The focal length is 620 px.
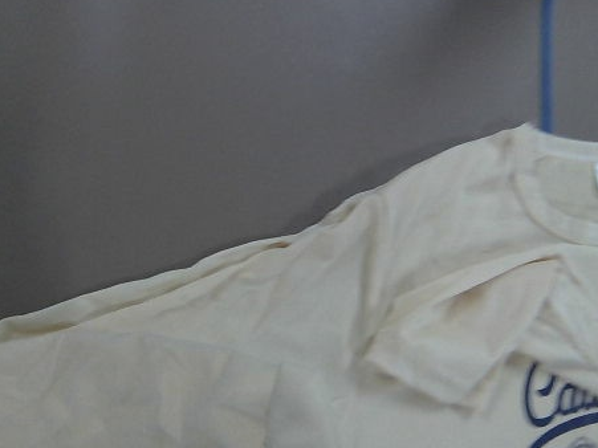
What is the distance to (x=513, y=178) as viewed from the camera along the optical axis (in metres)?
0.437

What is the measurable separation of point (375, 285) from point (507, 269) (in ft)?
0.321

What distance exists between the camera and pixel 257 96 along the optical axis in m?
0.392

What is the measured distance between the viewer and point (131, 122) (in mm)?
364

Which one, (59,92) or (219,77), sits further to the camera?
(219,77)

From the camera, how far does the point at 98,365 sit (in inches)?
13.03

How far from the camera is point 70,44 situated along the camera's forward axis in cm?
36.1

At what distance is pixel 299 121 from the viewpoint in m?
0.396

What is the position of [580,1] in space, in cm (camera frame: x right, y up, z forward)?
(22.4, 17.7, 49.1)

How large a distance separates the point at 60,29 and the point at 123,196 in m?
0.107

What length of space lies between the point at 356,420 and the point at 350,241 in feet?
0.351

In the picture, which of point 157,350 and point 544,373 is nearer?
point 157,350

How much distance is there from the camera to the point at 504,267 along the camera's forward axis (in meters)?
0.419

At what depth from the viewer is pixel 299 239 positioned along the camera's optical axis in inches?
14.90

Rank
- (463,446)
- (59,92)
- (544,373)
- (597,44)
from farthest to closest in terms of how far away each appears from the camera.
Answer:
(597,44)
(544,373)
(463,446)
(59,92)

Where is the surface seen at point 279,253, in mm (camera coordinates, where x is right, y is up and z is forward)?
(-12, -18, 373)

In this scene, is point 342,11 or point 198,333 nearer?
point 198,333

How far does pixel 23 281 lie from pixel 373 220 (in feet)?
0.685

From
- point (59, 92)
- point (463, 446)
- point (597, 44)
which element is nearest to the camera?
point (59, 92)

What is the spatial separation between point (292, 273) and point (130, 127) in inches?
5.10

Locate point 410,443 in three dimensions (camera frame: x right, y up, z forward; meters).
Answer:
(0.066, -0.131, 0.370)

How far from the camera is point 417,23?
1.443ft

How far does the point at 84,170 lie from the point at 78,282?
64 millimetres
